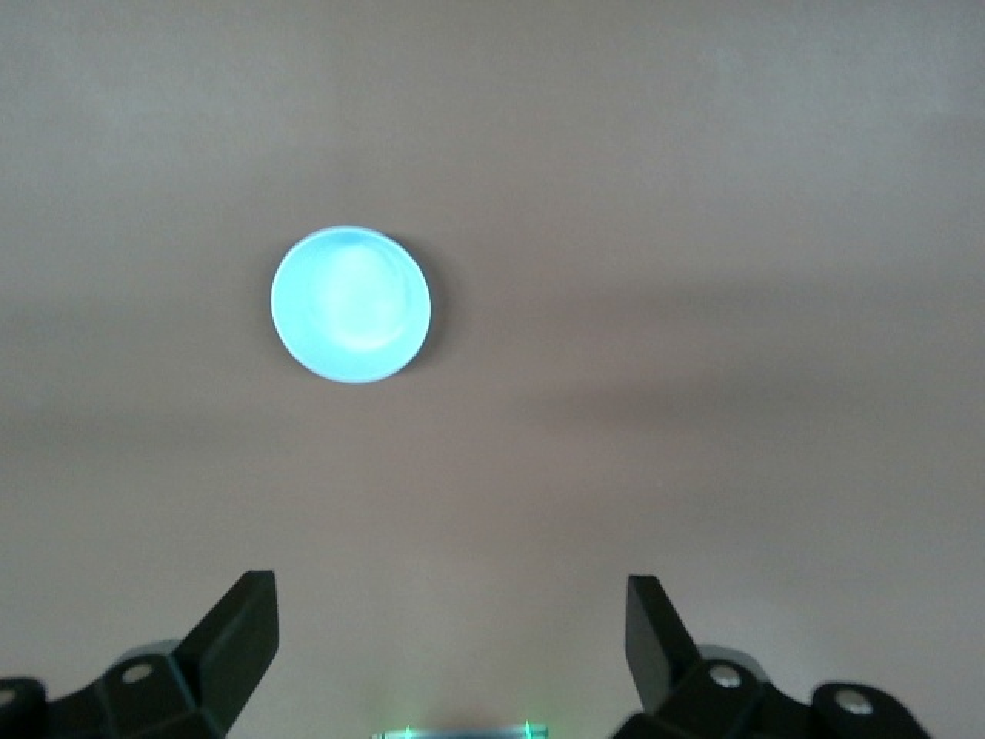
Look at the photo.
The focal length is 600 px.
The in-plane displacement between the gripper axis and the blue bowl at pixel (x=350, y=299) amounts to 107 millimetres left and 81 millimetres up.
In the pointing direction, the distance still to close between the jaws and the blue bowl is 342 millimetres.
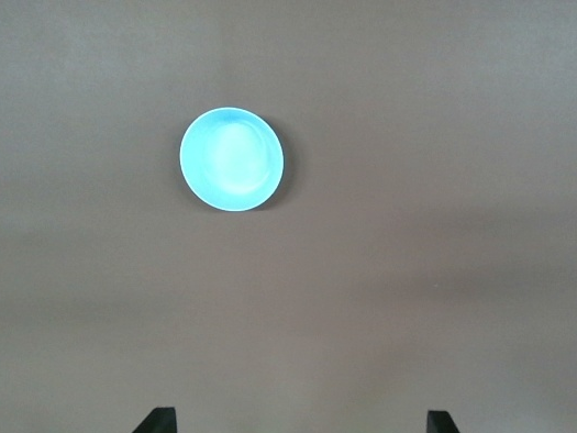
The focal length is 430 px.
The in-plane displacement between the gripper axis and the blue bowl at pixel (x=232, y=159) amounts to 114 millimetres left and 149 millimetres up.
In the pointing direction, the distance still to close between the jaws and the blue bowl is 396 millimetres.
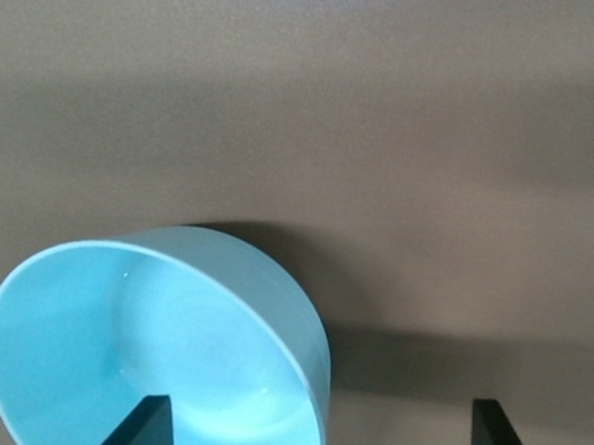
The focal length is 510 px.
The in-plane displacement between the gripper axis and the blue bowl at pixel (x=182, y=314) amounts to 58 millimetres left and 21 millimetres up.
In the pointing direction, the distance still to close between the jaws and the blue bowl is 36 millimetres.
